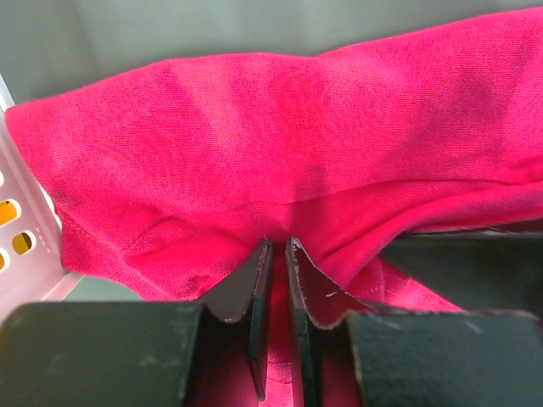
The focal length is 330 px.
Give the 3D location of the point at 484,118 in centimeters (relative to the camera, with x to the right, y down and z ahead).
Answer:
(8.7, -3.6, 13.6)

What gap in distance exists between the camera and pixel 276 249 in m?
0.147

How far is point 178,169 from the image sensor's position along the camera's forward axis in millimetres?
123

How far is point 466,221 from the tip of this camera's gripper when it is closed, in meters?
0.086

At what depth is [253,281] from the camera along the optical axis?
0.095 meters

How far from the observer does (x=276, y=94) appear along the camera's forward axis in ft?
0.394

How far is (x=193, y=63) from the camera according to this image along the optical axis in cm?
11.5

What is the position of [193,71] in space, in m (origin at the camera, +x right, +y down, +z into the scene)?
(-0.029, -0.046, 0.115)

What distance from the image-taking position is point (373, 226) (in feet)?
0.480

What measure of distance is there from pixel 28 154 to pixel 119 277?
5.8 cm

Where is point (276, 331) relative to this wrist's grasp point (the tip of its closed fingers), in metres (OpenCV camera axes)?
(-0.001, 0.039, 0.001)

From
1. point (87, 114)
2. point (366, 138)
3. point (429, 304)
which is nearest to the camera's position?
point (87, 114)

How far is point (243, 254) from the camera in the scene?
0.469 ft

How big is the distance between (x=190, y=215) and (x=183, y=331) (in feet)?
0.339

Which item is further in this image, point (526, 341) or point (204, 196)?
point (204, 196)

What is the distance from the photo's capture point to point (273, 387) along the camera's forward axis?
170mm

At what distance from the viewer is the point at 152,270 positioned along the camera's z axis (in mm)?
130

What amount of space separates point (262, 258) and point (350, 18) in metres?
0.097

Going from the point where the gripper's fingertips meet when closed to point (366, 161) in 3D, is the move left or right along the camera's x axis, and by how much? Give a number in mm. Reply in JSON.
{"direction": "right", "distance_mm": 36}

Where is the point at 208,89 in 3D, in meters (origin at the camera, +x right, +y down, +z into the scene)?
(-0.024, -0.041, 0.117)

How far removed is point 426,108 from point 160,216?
0.112 m

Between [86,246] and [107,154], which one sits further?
[86,246]

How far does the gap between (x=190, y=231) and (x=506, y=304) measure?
0.417 feet

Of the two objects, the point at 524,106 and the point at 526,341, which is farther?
the point at 524,106

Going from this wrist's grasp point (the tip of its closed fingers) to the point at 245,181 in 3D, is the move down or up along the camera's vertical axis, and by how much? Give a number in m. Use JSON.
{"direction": "up", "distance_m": 0.028}

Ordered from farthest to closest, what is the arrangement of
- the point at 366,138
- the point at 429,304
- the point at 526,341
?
the point at 429,304 > the point at 366,138 > the point at 526,341

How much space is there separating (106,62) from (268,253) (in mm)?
95
